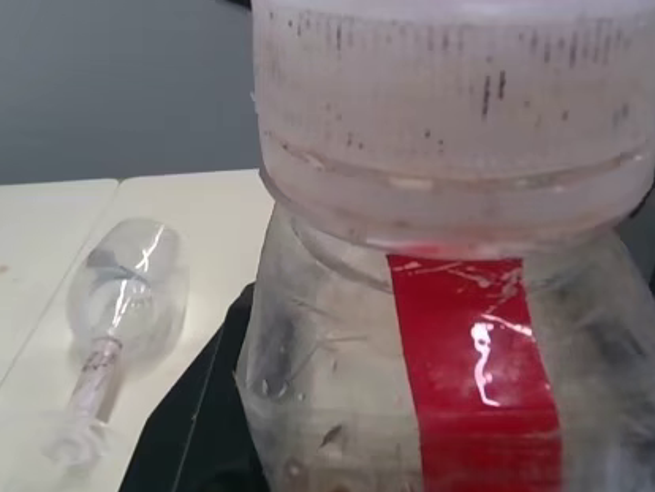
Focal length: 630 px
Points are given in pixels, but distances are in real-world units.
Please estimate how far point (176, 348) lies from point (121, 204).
217 millimetres

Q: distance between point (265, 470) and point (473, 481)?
20 millimetres

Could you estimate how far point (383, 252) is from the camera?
60 millimetres

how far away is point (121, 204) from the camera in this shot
589 millimetres

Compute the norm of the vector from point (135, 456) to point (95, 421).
331 millimetres

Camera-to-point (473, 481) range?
57 millimetres

